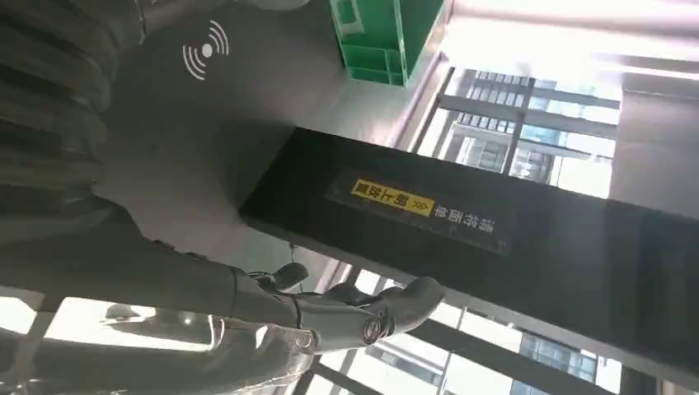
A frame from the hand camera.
Q1. How far does the camera sit from the point at <208, 137>?
A: 31.3 cm
B: 77.9 cm
C: 49.4 cm
A1. A

Q2. Give the 3D distance separating the point at <613, 220> and the point at <208, 137>.
A: 53.6 cm
B: 36.1 cm
C: 79.5 cm
A2. B

Q3. quick check: the point at <290, 146> or the point at <613, 220> closer to cam?
A: the point at <290, 146>
B: the point at <613, 220>
A3. B

Q4. I want to know how far the point at <290, 146> is from the point at <223, 204>.
A: 7.4 cm
B: 15.5 cm
C: 10.7 cm
D: 22.4 cm
A4. C

Q5. Guess how far the point at <631, 320> is from the lens.
A: 8.8 cm
B: 18.4 cm
C: 12.7 cm
D: 26.7 cm
A5. D

Q6. Find which of the point at <194, 166> and the point at <223, 204> lies farther from the camera.
A: the point at <194, 166>
B: the point at <223, 204>
A6. B

